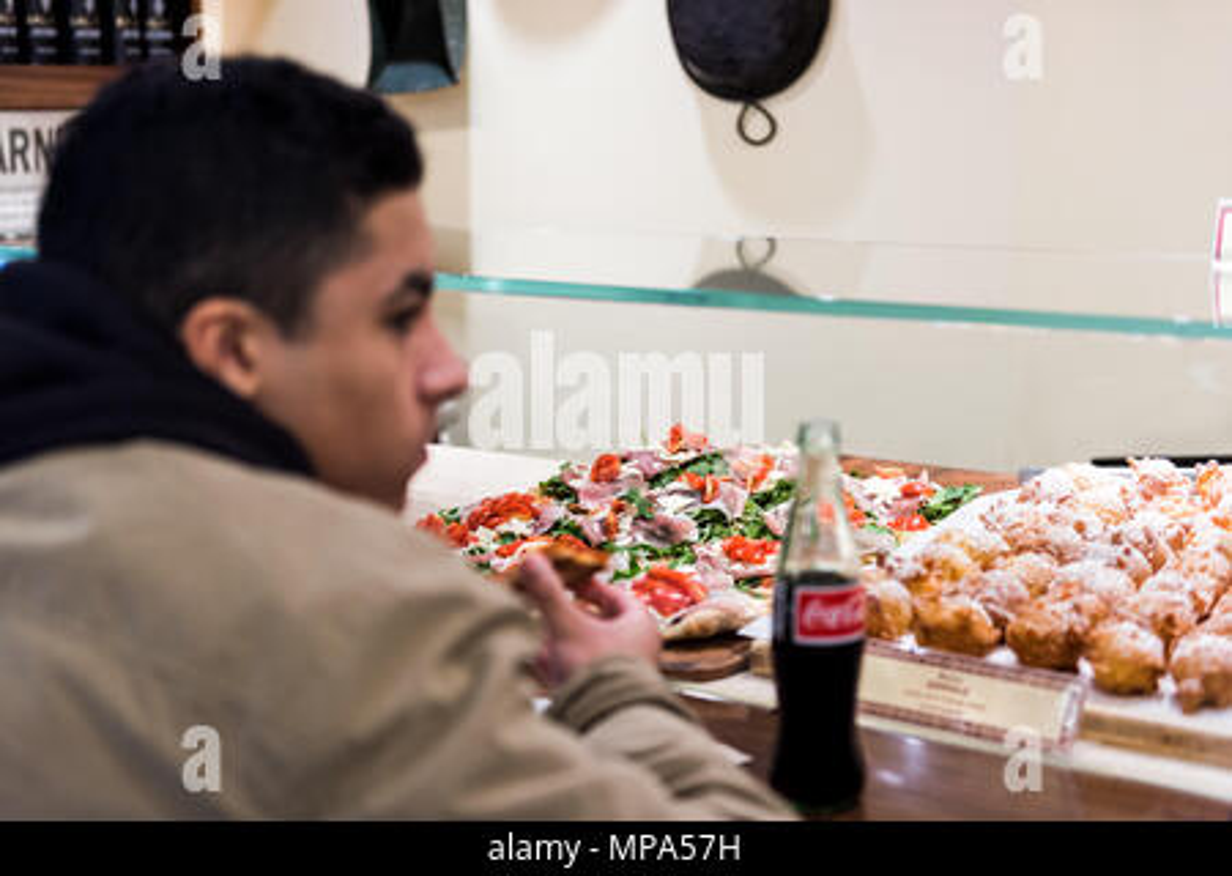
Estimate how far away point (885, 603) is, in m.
1.540
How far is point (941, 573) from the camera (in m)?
1.610
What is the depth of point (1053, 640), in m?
1.468
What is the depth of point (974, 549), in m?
1.697
